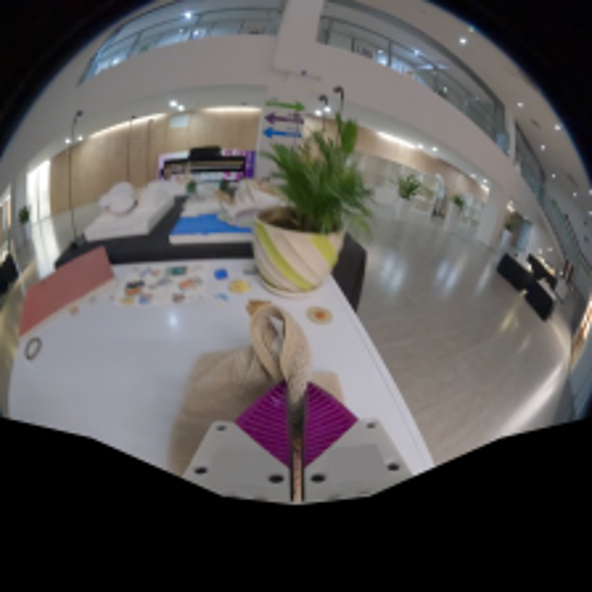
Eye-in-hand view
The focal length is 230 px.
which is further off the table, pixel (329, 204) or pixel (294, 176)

pixel (294, 176)

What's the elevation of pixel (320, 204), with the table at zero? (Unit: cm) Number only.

19.5

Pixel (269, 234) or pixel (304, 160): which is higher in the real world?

pixel (304, 160)

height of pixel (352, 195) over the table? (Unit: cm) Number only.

22.1

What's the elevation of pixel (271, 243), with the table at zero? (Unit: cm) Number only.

11.8

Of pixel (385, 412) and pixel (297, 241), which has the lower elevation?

pixel (385, 412)

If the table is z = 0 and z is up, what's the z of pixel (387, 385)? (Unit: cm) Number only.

0.0

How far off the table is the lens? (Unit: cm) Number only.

28.4

